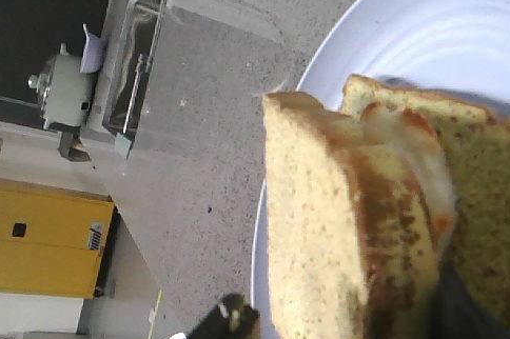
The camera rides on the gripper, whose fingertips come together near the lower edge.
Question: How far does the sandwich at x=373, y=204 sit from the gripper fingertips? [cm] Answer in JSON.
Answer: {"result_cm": 3.1}

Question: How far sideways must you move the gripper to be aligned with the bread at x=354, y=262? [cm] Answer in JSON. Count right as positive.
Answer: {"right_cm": 0.2}

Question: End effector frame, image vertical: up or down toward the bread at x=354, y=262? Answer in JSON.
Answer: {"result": "up"}

